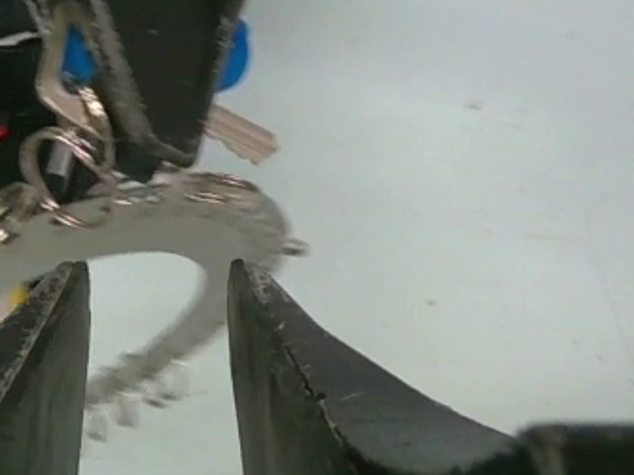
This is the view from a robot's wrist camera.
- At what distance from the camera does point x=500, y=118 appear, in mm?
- 592 mm
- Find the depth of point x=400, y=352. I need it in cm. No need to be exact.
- 46 cm
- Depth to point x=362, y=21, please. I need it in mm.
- 617 mm
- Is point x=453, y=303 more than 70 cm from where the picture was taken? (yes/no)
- no
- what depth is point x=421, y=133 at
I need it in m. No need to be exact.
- 0.56 m
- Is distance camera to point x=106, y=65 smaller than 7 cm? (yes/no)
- no
